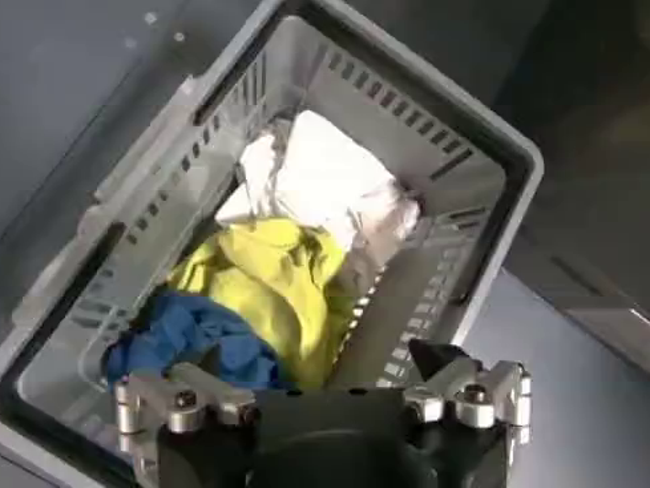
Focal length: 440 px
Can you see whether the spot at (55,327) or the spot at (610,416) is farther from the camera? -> I think the spot at (610,416).
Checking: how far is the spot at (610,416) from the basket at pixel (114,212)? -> Somewhere around 67.4 cm.
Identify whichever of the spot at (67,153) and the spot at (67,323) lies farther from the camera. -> The spot at (67,153), it's more distant.
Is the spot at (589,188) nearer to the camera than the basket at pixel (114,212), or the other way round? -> The nearer one is the basket at pixel (114,212).
